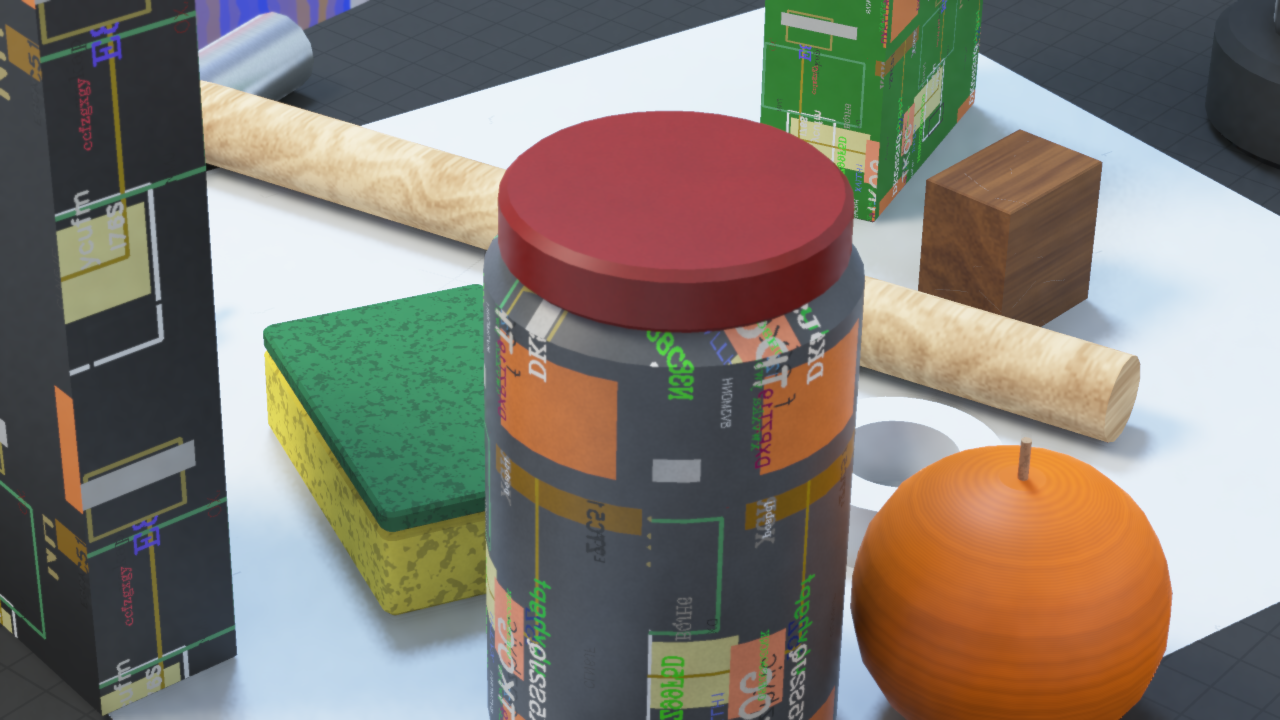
- Please report the distance between the lens and the block @ (1012, 229). (in cm) Tell me briefly.
- 84.0 centimeters or so.
- how far apart the jar @ (669, 422) and the sponge @ (391, 437)
(in cm) Tell me briefly.
- Roughly 15.5 centimeters in a straight line.
- I'd like the distance from the camera to the jar @ (669, 422). (in cm) Tell me briefly.
- Its depth is about 62.0 centimeters.
